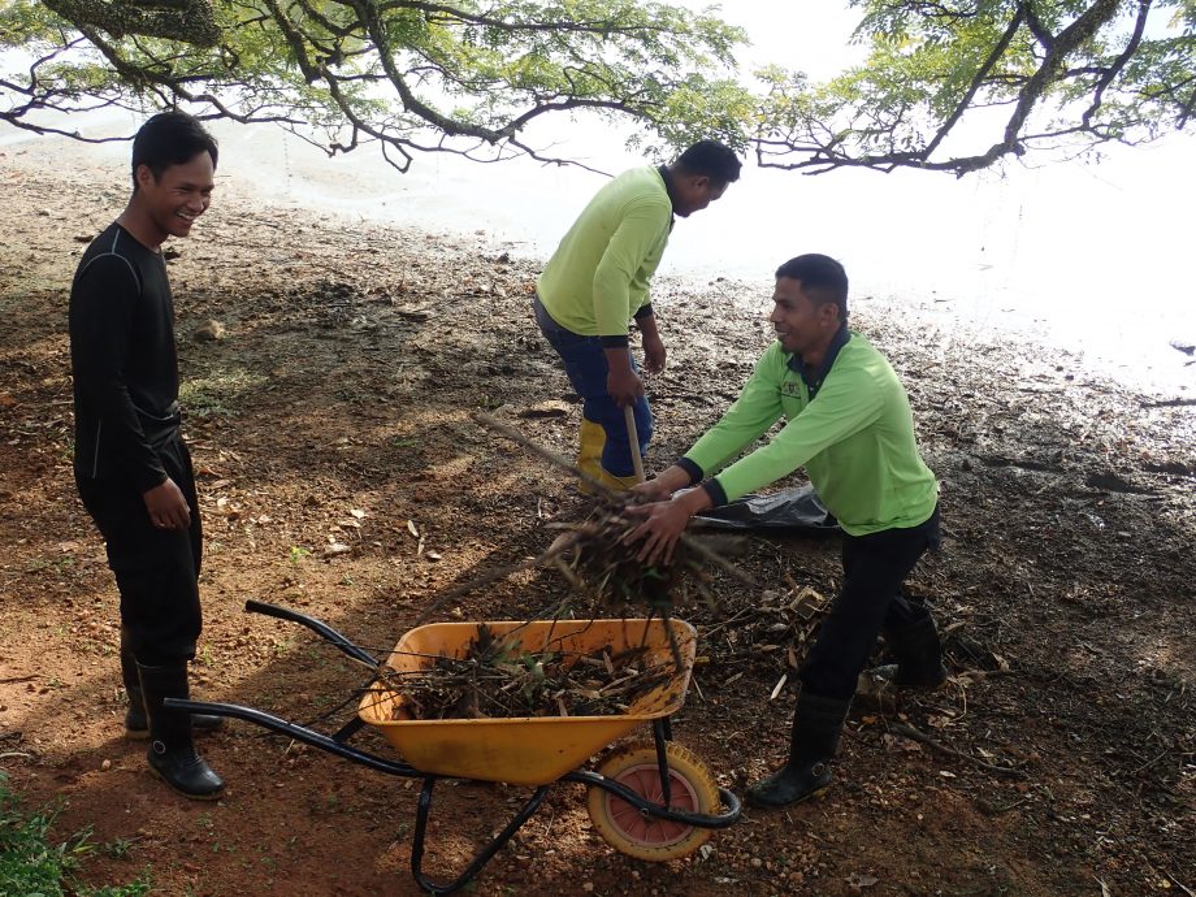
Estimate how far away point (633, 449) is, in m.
4.488
